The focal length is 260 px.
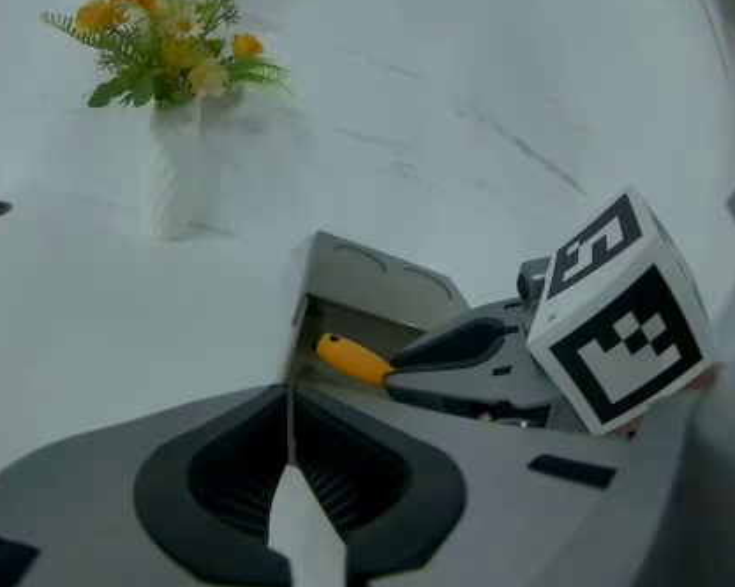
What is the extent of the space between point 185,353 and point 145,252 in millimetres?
166

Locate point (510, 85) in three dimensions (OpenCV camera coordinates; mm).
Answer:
(256, -323, 359)

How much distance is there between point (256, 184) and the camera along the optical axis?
1.110 ft

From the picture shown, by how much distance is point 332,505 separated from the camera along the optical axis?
8.9 centimetres

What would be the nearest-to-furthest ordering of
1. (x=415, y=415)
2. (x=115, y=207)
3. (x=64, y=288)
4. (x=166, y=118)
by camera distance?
(x=415, y=415) < (x=64, y=288) < (x=166, y=118) < (x=115, y=207)

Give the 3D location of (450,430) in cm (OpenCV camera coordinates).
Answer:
(2.7, 4.2, 8.2)

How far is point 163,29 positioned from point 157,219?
223 mm

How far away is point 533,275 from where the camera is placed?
6.19 inches

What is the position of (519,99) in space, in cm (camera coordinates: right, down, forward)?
(27.6, -30.9, 37.6)

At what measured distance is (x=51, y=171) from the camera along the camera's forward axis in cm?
20.4

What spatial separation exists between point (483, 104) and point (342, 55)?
0.235m

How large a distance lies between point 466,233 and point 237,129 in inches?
16.62

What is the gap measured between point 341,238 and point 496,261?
34.0 cm

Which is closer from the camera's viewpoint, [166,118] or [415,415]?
[415,415]

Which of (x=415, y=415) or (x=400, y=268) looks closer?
(x=415, y=415)

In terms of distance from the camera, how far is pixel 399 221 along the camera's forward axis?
43.8 cm

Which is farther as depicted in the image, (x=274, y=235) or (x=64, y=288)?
(x=274, y=235)

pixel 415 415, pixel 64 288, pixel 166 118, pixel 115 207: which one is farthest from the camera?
pixel 115 207

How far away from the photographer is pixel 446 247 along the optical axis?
1.628 ft

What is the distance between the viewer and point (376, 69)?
0.973ft

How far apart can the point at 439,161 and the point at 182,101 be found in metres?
0.371

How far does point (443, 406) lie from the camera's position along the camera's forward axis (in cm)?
16.7

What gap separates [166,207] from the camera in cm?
25.3
